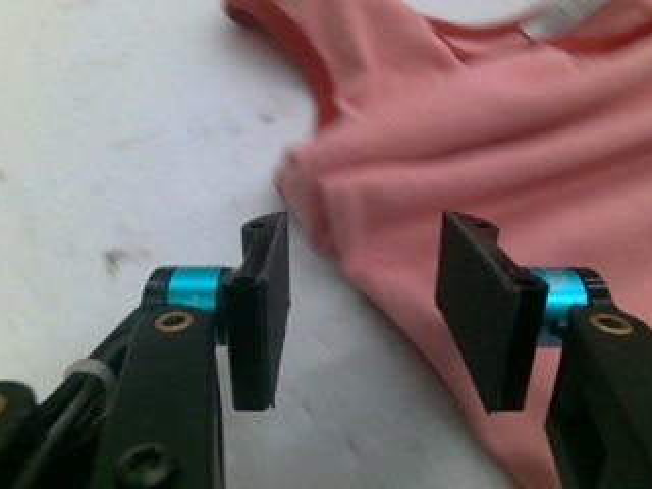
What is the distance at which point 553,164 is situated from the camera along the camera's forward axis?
14.7cm

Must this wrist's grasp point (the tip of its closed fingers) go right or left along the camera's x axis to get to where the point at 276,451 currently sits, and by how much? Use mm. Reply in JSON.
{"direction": "left", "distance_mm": 22}

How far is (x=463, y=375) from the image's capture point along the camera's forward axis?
11.4cm

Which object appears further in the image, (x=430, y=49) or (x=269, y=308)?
(x=430, y=49)

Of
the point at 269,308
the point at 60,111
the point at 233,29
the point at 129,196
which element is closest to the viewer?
the point at 269,308

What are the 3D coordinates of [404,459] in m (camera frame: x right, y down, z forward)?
(0.019, 0.052, 0.106)

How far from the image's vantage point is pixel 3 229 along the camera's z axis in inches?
5.52

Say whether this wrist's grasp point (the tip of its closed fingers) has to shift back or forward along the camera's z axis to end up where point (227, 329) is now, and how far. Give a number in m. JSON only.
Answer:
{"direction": "back", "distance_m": 0.036}

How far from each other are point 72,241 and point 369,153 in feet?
0.318

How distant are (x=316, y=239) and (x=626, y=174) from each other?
0.114 metres

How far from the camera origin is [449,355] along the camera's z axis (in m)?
0.110

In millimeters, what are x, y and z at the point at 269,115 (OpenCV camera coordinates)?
(-22, -51, 173)

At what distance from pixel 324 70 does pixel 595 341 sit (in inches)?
5.59

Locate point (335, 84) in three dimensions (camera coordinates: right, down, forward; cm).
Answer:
(0.3, -6.2, 17.2)

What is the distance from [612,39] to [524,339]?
0.176 metres

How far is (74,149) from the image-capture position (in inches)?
6.31

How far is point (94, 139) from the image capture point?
163 mm

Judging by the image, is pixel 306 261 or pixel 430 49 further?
pixel 430 49

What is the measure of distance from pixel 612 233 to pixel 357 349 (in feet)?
0.280

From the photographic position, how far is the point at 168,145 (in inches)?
6.39

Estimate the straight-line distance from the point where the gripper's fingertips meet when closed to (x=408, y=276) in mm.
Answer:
13

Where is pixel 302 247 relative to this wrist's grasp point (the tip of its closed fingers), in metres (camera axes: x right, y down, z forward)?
(-0.017, -0.006, 0.021)

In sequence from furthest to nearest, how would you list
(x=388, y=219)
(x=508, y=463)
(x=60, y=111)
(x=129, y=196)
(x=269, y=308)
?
(x=60, y=111) → (x=129, y=196) → (x=388, y=219) → (x=508, y=463) → (x=269, y=308)

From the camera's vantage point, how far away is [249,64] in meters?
0.190

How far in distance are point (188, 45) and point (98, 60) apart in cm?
3.8

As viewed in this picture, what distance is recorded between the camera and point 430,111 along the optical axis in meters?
0.148

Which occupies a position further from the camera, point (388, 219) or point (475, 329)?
point (388, 219)
